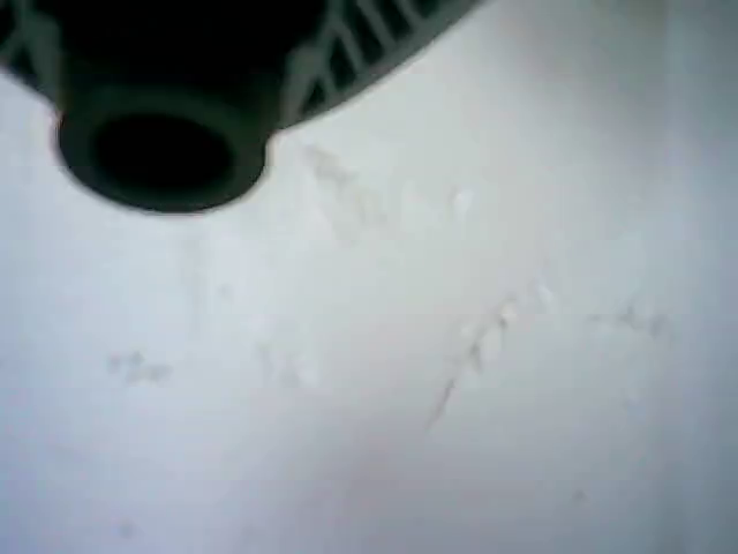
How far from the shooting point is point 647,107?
22.7cm

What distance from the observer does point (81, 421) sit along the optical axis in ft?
0.71

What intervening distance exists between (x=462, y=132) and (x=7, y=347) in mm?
206

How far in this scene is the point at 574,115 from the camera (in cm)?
22.3

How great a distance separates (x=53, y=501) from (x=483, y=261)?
0.694 ft

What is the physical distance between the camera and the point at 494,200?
22.5 cm

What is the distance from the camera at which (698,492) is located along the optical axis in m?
0.26

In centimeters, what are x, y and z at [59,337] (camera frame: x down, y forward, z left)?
(2.4, 21.2, 13.1)

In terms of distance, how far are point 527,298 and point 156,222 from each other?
16.1 cm

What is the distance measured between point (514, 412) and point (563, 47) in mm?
161

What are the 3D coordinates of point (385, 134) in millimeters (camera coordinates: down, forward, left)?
(-59, 215, -2)

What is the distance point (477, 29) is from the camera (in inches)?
8.41

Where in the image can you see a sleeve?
[162, 157]

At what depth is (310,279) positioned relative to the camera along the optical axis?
22.1 cm

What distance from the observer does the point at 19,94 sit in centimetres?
19.6
